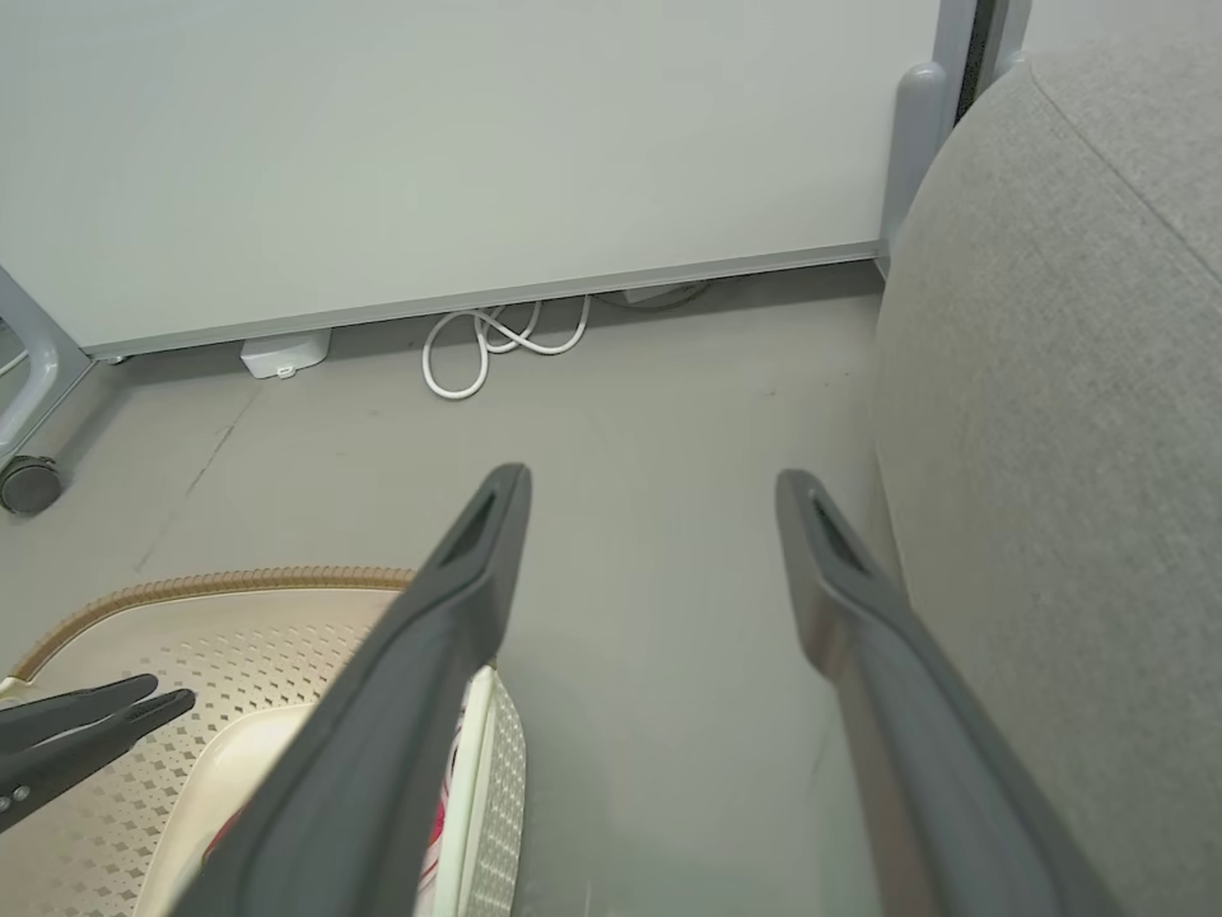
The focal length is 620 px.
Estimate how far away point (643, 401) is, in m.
0.64
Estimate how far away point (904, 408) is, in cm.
33.4
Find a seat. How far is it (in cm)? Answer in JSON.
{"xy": [1184, 447], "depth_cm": 14.6}
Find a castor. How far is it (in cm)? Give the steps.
Location: (27, 484)
Opposite edges: (5, 507), (52, 461)
Span in the image = √((52 − 5)² + (507 − 461)²) = 66 px
Real span ≈ 6.5 cm
Distance = focal length × real span / span in the image = 620 × 6.5 / 66 = 61.1 cm
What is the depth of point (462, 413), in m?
0.66
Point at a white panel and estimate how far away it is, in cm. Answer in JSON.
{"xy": [420, 153], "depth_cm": 55.6}
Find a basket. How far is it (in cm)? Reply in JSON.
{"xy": [231, 583], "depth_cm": 35.6}
